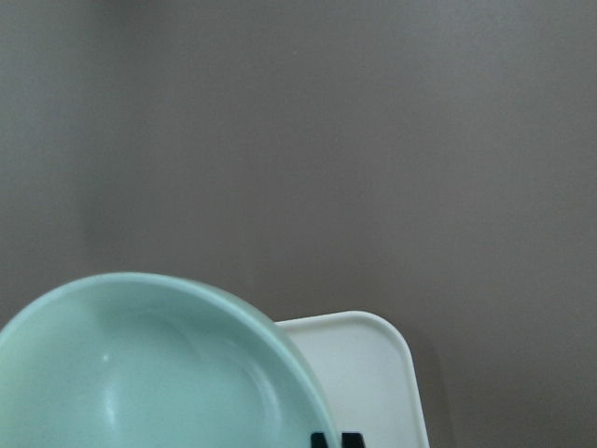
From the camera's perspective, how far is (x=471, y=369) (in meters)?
0.275

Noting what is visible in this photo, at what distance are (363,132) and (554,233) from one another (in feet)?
0.443

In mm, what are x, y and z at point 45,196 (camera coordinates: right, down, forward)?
(-208, -21, 353)

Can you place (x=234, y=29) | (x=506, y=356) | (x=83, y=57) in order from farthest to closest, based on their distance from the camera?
(x=83, y=57) > (x=234, y=29) > (x=506, y=356)

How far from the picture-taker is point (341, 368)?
0.293 meters

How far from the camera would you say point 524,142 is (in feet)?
0.880

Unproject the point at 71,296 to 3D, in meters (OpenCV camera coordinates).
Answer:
(-0.100, 0.032, 0.188)

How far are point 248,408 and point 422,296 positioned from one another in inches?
5.56

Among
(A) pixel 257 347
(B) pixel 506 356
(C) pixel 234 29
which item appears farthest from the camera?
(C) pixel 234 29

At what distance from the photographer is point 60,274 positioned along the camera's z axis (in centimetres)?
34.9

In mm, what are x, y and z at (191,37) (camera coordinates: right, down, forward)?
(-81, -138, 322)

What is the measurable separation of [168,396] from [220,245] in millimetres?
137

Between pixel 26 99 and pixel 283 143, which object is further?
pixel 26 99

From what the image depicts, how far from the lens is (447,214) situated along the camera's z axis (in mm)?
279

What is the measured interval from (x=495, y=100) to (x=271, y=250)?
17.7 cm

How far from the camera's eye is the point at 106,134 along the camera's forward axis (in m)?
0.339

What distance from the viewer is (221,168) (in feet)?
1.037

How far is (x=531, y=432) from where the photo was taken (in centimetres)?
26.7

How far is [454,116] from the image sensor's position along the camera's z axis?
278 millimetres

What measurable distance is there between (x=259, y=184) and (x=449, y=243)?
135 millimetres

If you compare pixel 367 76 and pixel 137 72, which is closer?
pixel 367 76

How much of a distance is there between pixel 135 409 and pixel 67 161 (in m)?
0.234

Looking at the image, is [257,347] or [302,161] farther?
[302,161]
